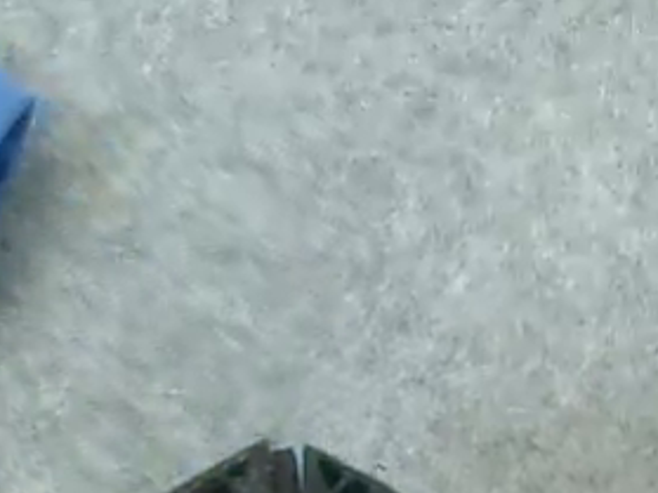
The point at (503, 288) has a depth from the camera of 25.7 centimeters.
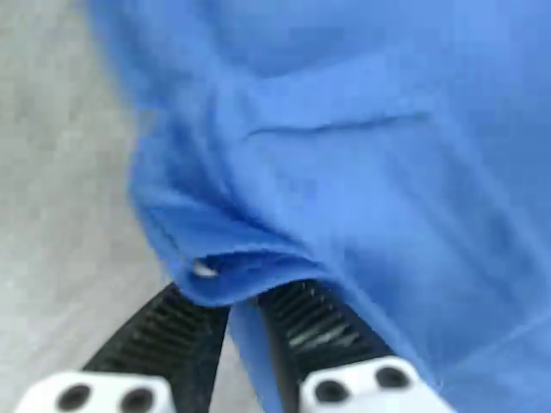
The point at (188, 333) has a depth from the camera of 9.2 centimeters.
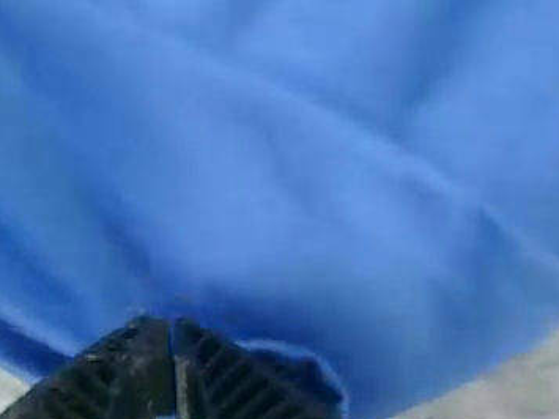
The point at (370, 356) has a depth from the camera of 13.8 centimeters.
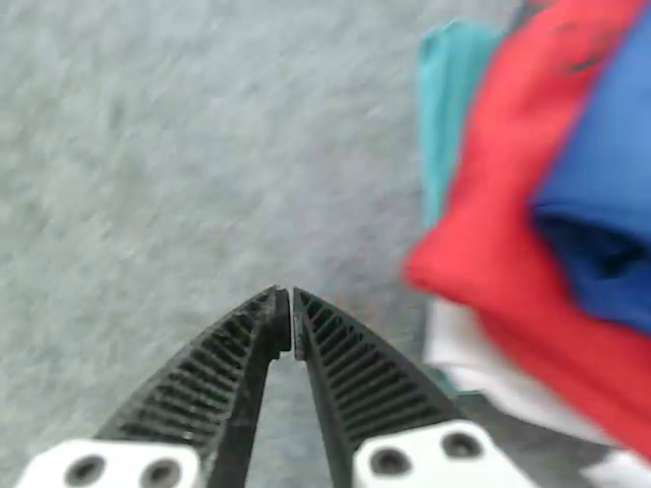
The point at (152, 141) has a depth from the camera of 16.2 centimeters.
